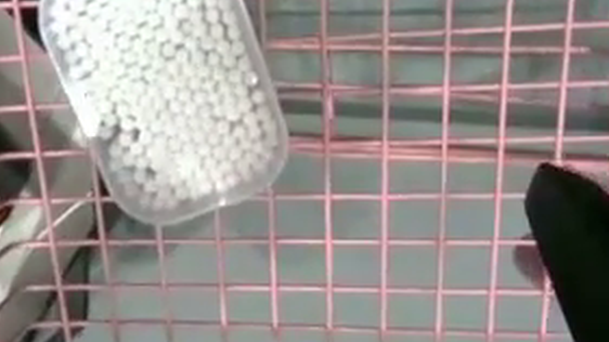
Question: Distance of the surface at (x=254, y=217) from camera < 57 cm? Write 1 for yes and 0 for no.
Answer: 0

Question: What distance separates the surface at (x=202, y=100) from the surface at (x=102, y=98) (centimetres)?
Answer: 3.1 cm.

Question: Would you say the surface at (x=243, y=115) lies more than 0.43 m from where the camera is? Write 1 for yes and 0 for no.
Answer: 0

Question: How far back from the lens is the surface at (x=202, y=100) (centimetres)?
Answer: 22.4 cm.

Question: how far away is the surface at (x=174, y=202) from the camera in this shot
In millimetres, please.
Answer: 233 mm.

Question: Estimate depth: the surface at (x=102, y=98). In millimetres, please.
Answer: 221 mm.

